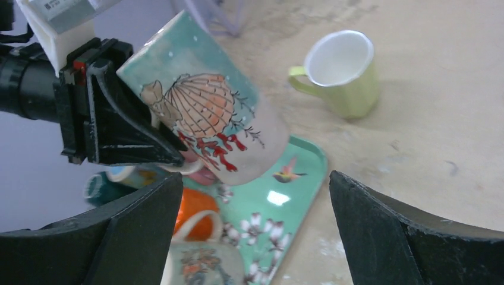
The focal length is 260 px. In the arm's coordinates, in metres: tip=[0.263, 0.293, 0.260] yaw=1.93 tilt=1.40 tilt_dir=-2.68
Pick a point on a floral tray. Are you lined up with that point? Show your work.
Floral tray: pixel (265, 205)
Spot straight below the gripper: (351, 254)
Offset right in the image ~ -0.117 m
Offset up in the image ~ 0.083 m
Image right, in the arm's axes = (cos(yaw), sin(yaw)) = (cos(1.93), sin(1.93)) = (-0.352, 0.936)
Image up, in the arm's axes = (-sin(yaw), cos(yaw)) = (-0.936, -0.352)
Move = offset right * image right + offset up * image up = -0.117 * (-0.352, 0.936) + 0.083 * (-0.936, -0.352) = (-0.037, -0.139) m
New position = tip + move = (0.263, 0.293) + (-0.037, -0.139) = (0.226, 0.154) m
Length of the move = sqrt((-0.037)**2 + (-0.139)**2) = 0.144 m
Lined up (within 0.02 m)? 0.144 >= 0.02, so no
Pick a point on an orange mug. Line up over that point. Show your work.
Orange mug: pixel (198, 202)
Spot straight below the gripper: (351, 254)
Offset right in the image ~ -0.213 m
Offset up in the image ~ 0.089 m
Image right, in the arm's axes = (cos(yaw), sin(yaw)) = (cos(1.93), sin(1.93)) = (-0.352, 0.936)
Image up, in the arm's axes = (-sin(yaw), cos(yaw)) = (-0.936, -0.352)
Move = offset right * image right + offset up * image up = -0.213 * (-0.352, 0.936) + 0.089 * (-0.936, -0.352) = (-0.008, -0.231) m
New position = tip + move = (0.263, 0.293) + (-0.008, -0.231) = (0.255, 0.062) m
Length of the move = sqrt((-0.008)**2 + (-0.231)**2) = 0.231 m
Lined up already (within 0.02 m)? 0.231 >= 0.02, so no
